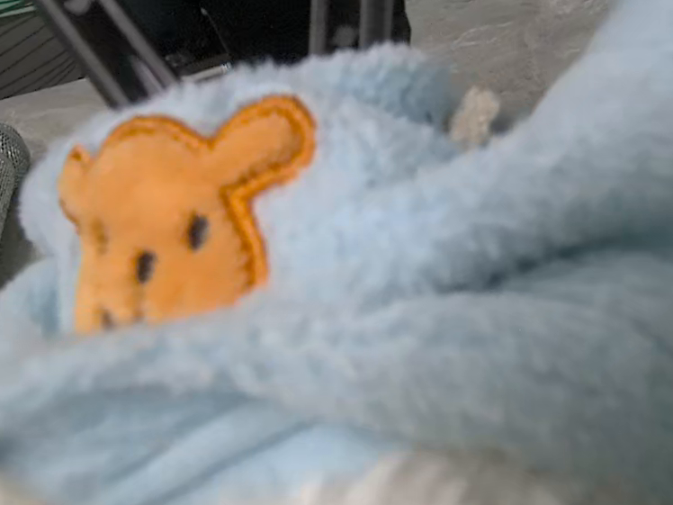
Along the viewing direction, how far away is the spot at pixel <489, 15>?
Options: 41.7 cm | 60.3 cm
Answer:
60.3 cm
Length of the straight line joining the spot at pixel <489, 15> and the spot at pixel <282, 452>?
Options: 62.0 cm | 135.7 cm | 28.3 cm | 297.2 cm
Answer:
62.0 cm
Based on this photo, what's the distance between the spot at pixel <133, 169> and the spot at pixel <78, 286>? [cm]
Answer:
1.2 cm.
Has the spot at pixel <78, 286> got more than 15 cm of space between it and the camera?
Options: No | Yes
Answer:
No
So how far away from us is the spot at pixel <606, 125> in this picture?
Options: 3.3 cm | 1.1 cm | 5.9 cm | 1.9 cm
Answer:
5.9 cm
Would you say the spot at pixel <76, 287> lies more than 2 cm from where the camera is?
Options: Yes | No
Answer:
Yes
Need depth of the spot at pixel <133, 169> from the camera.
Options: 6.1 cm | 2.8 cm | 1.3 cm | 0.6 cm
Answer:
6.1 cm
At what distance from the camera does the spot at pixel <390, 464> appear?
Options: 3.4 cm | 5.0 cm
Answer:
5.0 cm
